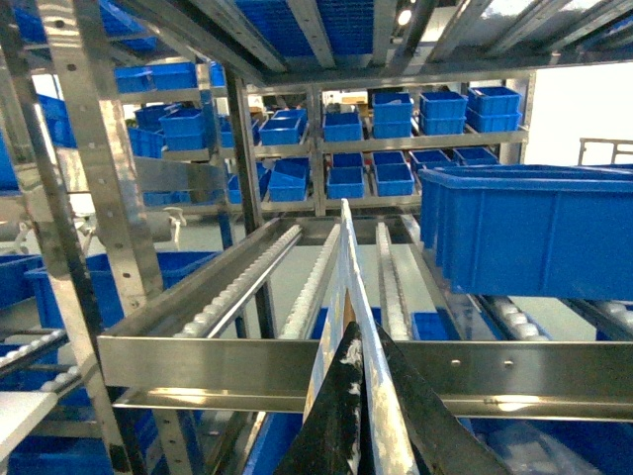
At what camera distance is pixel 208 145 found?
1.17 meters

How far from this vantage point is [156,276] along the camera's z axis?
0.67m

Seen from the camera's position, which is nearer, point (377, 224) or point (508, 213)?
point (508, 213)

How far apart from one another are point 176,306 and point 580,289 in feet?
2.06

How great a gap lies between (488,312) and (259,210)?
0.78 m

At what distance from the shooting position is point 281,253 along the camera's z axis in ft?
3.47

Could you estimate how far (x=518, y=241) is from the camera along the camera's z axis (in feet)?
1.89

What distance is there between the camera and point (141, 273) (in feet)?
2.09

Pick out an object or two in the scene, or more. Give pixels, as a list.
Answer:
- flower gift bag (348, 298)

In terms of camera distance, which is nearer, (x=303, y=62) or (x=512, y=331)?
(x=512, y=331)

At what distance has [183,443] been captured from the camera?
2.478 feet

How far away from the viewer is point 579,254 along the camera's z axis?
0.57m

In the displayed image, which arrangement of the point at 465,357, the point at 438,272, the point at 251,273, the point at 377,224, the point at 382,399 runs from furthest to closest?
the point at 377,224 → the point at 251,273 → the point at 438,272 → the point at 465,357 → the point at 382,399

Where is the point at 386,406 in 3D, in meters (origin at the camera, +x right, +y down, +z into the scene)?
(0.011, 0.029, 0.071)

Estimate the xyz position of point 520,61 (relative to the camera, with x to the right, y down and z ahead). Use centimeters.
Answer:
(54.7, -51.6, 111.4)

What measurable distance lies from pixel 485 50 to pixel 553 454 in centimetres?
106.3

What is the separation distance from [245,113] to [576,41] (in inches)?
35.52

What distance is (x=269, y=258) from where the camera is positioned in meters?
1.00
